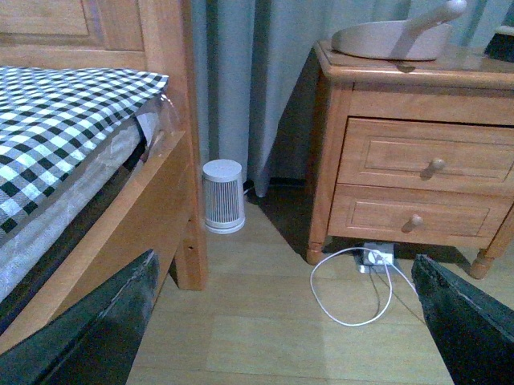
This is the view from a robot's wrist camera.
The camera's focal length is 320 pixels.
From the lens, the black-and-white checked cover seen at (x=56, y=120) is about 28.5 cm away.
The lateral move that lines the hand up with the black-and-white checked cover seen at (x=56, y=120) is 18.8 cm left.
